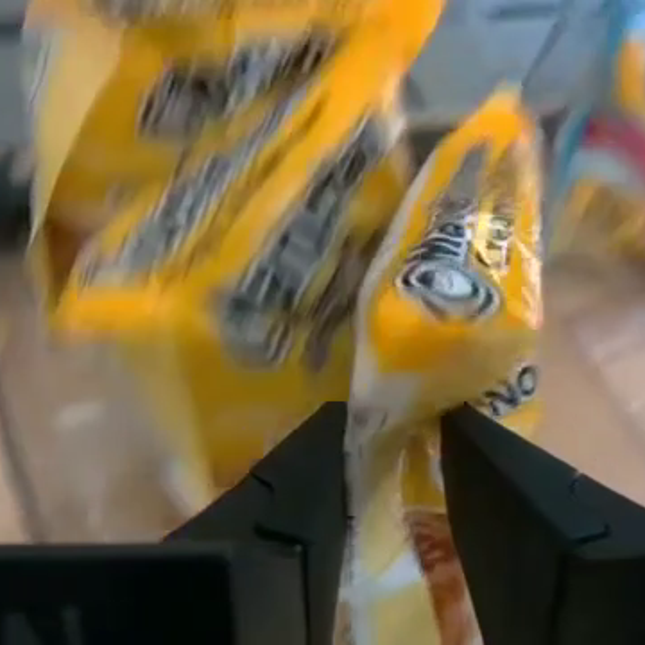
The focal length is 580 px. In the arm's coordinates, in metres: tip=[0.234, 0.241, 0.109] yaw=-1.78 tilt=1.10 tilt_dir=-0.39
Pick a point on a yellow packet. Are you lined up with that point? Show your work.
Yellow packet: pixel (452, 285)
Going straight down, the gripper lands at: (394, 430)
Error right in the image ≈ -0.002 m
Error up in the image ≈ 0.008 m
Image right, in the arm's axes = (cos(yaw), sin(yaw)) = (cos(-1.78), sin(-1.78)) = (-0.208, -0.978)
Image up, in the arm's axes = (-sin(yaw), cos(yaw)) = (0.978, -0.208)
Move = error right × image right + error up × image up = -0.002 × (-0.208, -0.978) + 0.008 × (0.978, -0.208) = (0.008, 0.000) m
New position = tip + move = (0.234, 0.241) + (0.008, 0.000) = (0.242, 0.241) m
Distance to move = √(0.008² + 0.000²) = 0.008 m
Lined up (within 0.02 m)? 0.008 < 0.02, so yes
